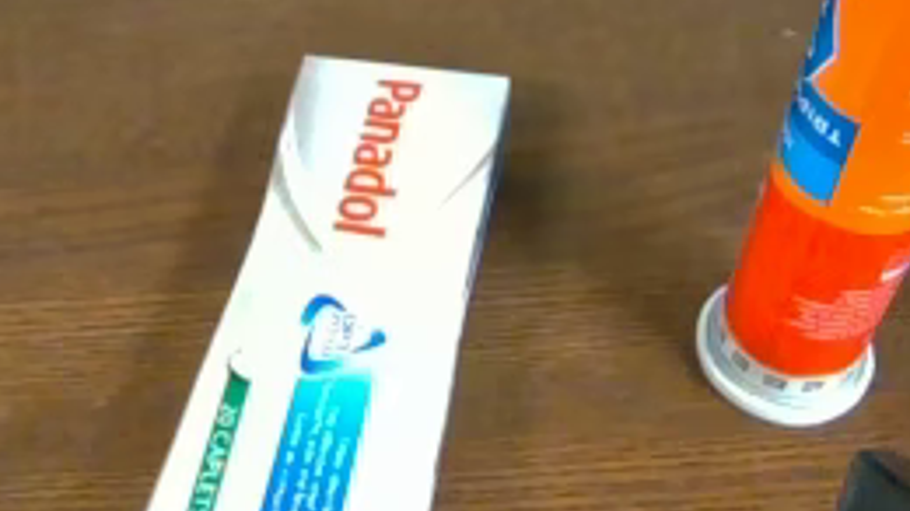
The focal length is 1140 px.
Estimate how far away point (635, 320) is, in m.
0.251
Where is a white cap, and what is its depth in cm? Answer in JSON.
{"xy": [796, 400], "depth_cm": 22.7}
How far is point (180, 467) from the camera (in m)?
0.210
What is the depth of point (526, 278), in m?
0.261
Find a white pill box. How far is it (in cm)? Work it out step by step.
Position in the image: (292, 502)
Edges: (227, 311), (458, 353)
Span in pixels = sqrt((458 - 227)**2 + (353 - 311)**2) = 235 px
Physical span ~ 4.6 cm
Distance from the camera = focal length * physical span / span in pixels = 1140 * 4.6 / 235 = 22.3 cm
